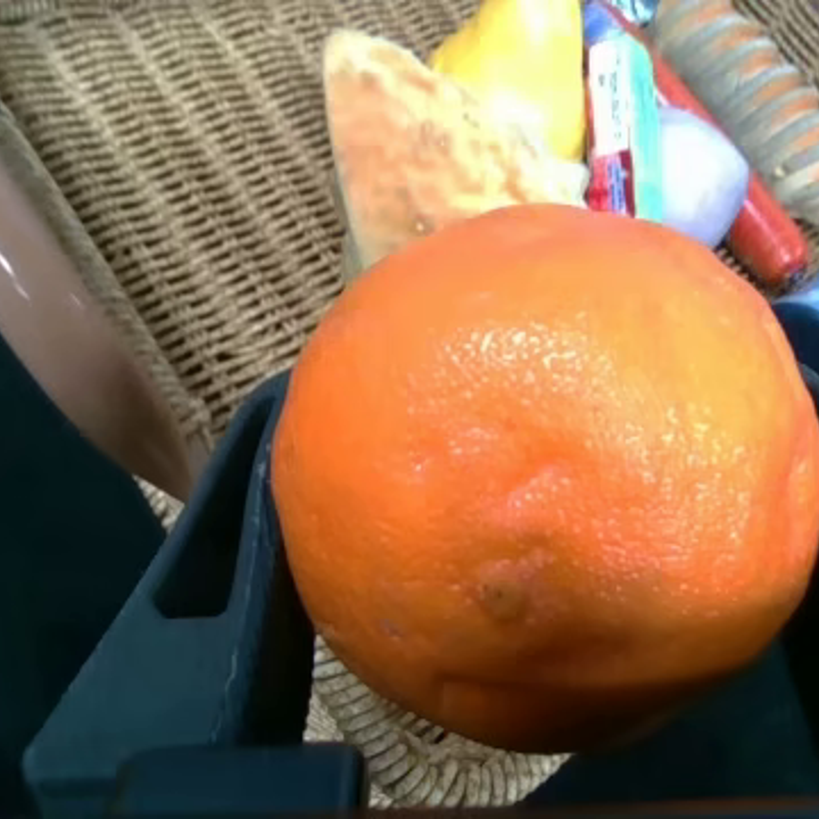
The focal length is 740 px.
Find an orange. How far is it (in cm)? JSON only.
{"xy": [549, 467], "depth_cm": 7.0}
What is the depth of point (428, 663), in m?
0.07
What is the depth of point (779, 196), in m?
0.35
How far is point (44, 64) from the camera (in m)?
0.24
